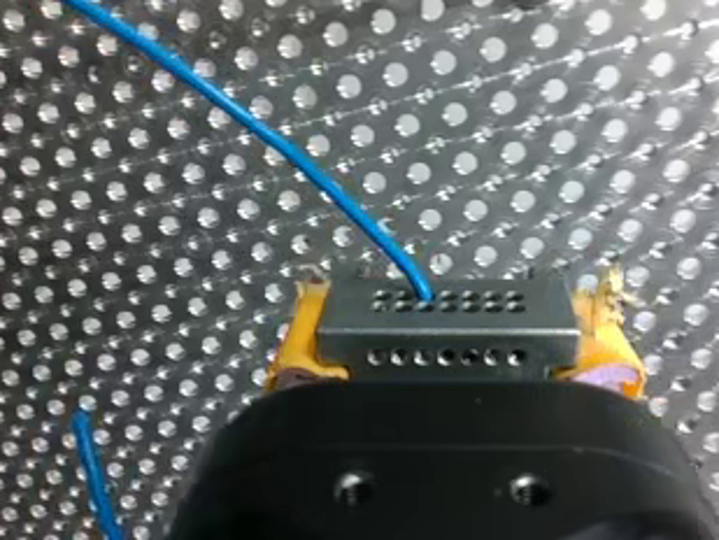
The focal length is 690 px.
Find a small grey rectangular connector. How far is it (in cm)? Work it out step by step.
Position in the image: (496, 331)
Opposite edges: (319, 328), (575, 328)
Size in pixels = 575 − 319 = 256 px
True size ≈ 4.3 cm
Depth = focal length × true size / size in pixels = 690 × 4.3 / 256 = 11.6 cm
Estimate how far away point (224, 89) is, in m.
0.296
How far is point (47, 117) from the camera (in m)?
0.317
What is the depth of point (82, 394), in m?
0.361
